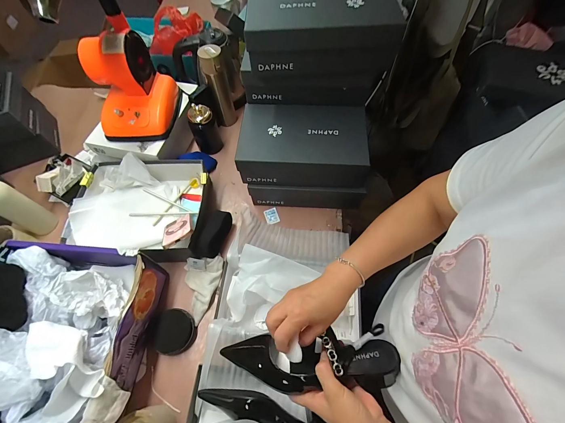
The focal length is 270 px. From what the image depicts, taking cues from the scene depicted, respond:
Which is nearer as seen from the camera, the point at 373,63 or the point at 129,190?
the point at 373,63

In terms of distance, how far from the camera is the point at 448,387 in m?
0.255

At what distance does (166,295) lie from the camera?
2.185 ft

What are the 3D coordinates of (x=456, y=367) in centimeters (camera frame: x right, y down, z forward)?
(16.4, 14.7, 25.3)

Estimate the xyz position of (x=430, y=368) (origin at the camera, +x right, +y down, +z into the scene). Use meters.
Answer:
(0.156, 0.167, 0.285)

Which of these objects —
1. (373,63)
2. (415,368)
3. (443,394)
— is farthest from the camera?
(373,63)

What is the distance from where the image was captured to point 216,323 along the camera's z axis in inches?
21.02

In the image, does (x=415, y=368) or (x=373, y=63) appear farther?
(x=373, y=63)

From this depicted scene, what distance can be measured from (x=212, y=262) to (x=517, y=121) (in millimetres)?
868

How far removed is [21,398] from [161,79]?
75.3 cm

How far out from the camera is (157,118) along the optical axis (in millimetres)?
702

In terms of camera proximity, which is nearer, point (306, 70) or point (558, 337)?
point (558, 337)

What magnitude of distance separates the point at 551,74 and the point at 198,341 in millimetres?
1070

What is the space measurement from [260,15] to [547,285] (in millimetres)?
662

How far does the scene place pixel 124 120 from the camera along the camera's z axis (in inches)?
27.73

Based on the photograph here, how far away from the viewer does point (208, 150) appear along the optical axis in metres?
0.846

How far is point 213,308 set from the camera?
0.643 metres

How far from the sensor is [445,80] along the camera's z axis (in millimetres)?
793

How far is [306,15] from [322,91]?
0.151 metres

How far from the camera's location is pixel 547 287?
0.201 metres

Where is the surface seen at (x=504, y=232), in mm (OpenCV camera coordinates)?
(195, 19, 236)

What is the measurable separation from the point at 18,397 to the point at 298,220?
62.4cm

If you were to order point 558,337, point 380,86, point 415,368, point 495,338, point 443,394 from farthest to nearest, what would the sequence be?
1. point 380,86
2. point 415,368
3. point 443,394
4. point 495,338
5. point 558,337
